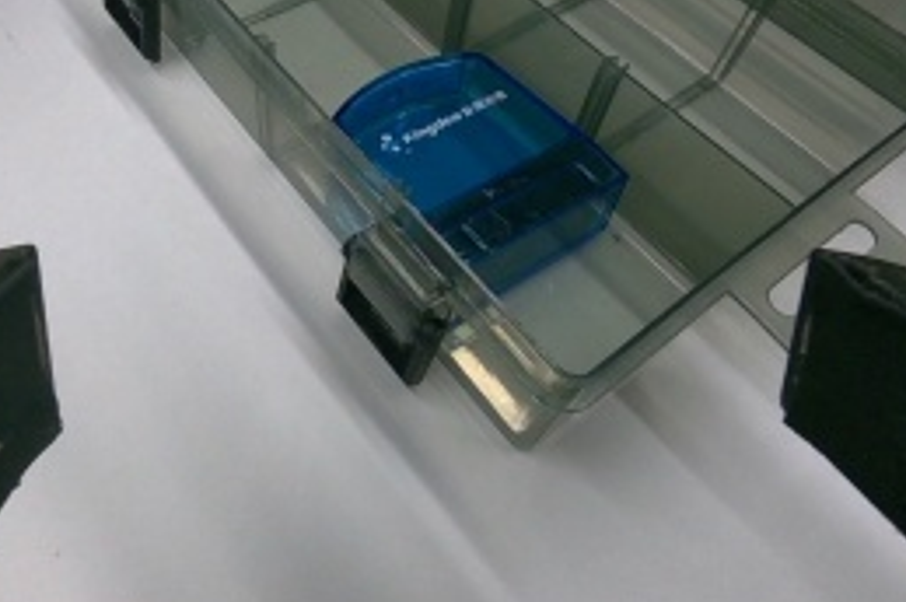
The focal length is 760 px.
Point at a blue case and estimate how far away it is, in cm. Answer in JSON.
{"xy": [484, 159], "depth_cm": 17.7}
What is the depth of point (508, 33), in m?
0.194
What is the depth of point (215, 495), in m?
0.153
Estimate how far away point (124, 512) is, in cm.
15.0
